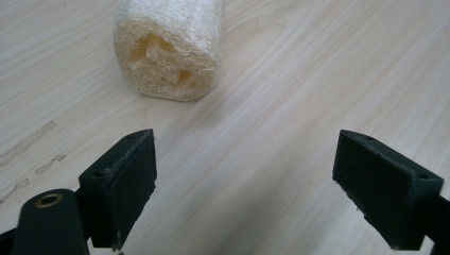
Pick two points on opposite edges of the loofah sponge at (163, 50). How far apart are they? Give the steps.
Physical span ≈ 5.8 cm
Opposite edges: (115, 50), (221, 50)
Span in the image = 221 − 115 = 106 px
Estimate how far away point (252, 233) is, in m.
0.126
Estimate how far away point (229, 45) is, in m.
0.184
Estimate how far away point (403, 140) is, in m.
0.148
